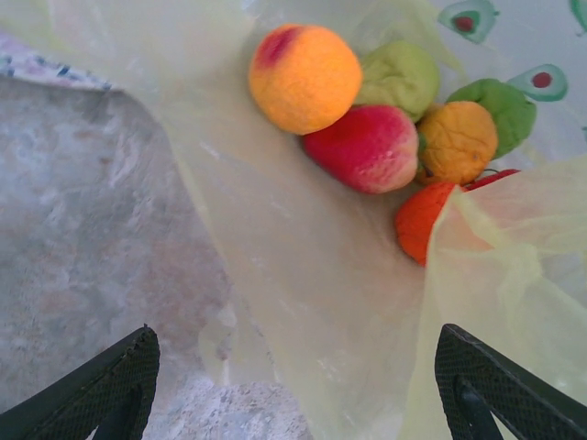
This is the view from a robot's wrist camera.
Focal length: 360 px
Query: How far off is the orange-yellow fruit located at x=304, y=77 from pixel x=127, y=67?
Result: approx. 100 millimetres
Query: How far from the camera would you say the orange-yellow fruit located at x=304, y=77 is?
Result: approx. 196 millimetres
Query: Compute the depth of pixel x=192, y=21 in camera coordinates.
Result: approx. 228 millimetres
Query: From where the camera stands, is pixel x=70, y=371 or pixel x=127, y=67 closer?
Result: pixel x=70, y=371
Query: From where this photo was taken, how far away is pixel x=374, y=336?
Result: approx. 225 millimetres
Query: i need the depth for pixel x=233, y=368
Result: approx. 178 millimetres
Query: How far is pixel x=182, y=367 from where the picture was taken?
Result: approx. 167 millimetres
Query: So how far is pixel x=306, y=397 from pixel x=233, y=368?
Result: approx. 44 millimetres
